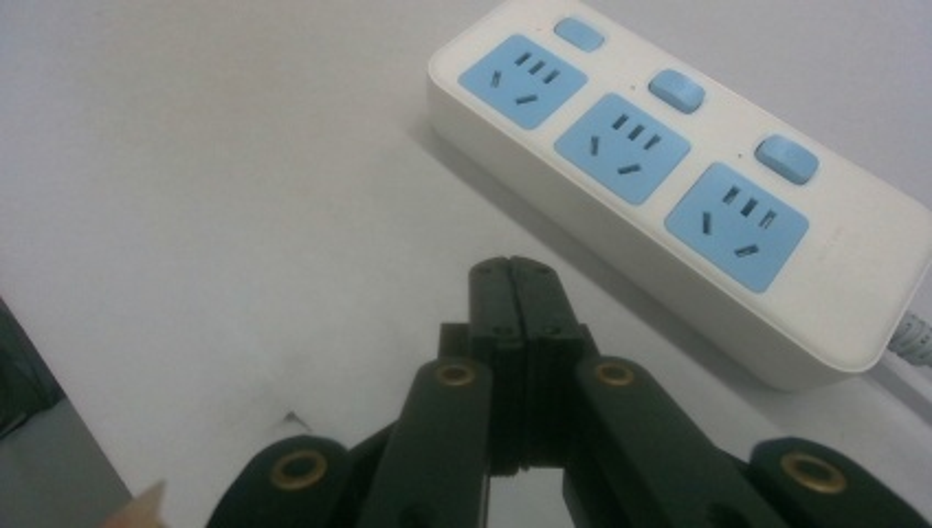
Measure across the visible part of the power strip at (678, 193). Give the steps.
Real size: about 16.3 cm
Edges: (441, 50), (895, 324)
Size in pixels = sqrt((895 - 441)^2 + (324 - 50)^2) = 530 px
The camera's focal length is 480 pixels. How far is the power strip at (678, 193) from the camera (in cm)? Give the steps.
Depth = focal length * real size / size in pixels = 480 * 16.3 / 530 = 14.8 cm
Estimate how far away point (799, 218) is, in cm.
14.4
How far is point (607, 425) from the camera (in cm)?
6.2
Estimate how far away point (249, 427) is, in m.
0.144
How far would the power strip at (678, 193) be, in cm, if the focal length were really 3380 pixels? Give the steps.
Depth = focal length * real size / size in pixels = 3380 * 16.3 / 530 = 104.0 cm
